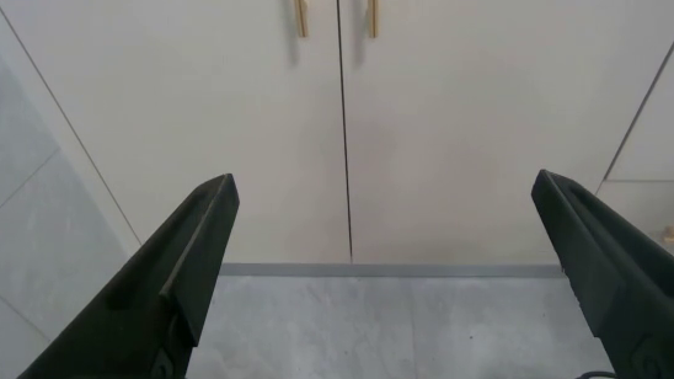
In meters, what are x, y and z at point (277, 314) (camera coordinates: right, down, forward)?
(-0.119, 0.247, 0.799)

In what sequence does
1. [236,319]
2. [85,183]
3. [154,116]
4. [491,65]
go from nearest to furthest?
1. [491,65]
2. [154,116]
3. [85,183]
4. [236,319]

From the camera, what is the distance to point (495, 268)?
81.5 centimetres

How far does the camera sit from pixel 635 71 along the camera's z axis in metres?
0.493

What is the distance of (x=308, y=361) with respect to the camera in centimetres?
72.7

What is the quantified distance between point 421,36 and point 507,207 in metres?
0.330

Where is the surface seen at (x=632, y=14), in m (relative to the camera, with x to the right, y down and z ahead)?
(0.341, -0.203, 0.449)

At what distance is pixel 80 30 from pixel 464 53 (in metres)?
0.463

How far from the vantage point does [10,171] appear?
1.774 feet

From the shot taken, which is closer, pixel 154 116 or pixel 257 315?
pixel 154 116

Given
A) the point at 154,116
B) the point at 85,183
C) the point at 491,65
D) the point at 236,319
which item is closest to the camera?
the point at 491,65

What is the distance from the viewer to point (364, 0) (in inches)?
18.02

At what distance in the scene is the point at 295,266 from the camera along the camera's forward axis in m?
0.845

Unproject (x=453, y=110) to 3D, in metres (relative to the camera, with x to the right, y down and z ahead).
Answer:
(0.158, -0.108, 0.542)

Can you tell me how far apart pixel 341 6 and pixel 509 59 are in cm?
21.7

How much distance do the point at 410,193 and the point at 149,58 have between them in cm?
41.1

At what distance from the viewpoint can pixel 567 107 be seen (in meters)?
0.530

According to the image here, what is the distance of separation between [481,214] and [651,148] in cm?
26.1

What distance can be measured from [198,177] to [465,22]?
444 millimetres

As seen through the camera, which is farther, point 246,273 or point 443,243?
point 246,273

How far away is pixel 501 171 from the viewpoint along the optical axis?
60.5 cm

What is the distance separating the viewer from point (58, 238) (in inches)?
24.24
